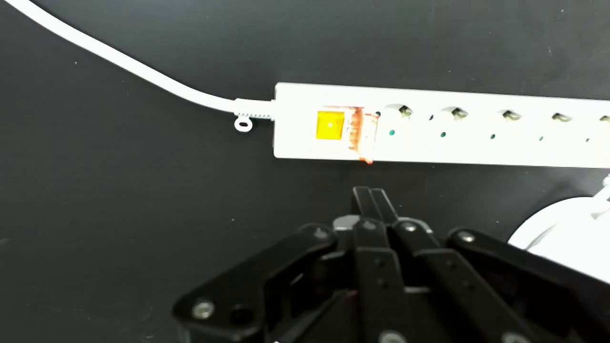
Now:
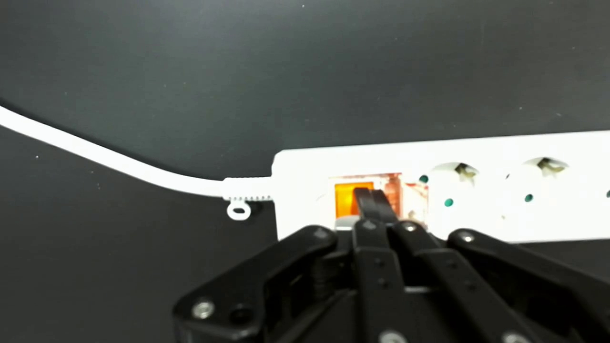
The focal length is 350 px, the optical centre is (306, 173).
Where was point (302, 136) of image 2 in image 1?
[295, 72]
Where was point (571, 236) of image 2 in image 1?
[464, 161]
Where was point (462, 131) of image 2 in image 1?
[408, 83]
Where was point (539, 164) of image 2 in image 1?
[453, 111]
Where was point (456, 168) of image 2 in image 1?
[400, 109]
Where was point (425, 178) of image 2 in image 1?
[378, 113]
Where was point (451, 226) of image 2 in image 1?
[391, 148]
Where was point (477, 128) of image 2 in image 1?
[419, 82]
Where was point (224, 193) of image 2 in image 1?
[235, 110]
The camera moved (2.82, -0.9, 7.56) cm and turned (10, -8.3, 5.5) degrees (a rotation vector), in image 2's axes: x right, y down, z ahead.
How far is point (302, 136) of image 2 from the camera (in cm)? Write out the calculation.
In image 1: (295, 72)
Lens distortion: small
Without the rotation = (295, 72) rotated by (-10, 8.3, -5.5) degrees = (339, 134)
Shift in x = 339 − 302 = 37 px
Pixels from centre = 339 − 306 = 33 px
Depth = (focal length × move right − pixels from centre × move ahead) ÷ shift = (350 × 2.82 − 33 × 7.56) ÷ 37 = (987 − 249.48) ÷ 37 = 737.52 ÷ 37 = 19.9 cm
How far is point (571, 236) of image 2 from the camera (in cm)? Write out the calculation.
In image 1: (464, 161)
Lens distortion: small
Without the rotation = (464, 161) rotated by (-10, 8.3, -5.5) degrees = (532, 205)
Shift in x = 532 − 571 = -39 px
Pixels from centre = 532 − 306 = 226 px
Depth = (focal length × move right − pixels from centre × move ahead) ÷ shift = (350 × 2.82 − 226 × 7.56) ÷ (-39) = (987 − 1708.56) ÷ (-39) = -721.56 ÷ (-39) = 18.5 cm
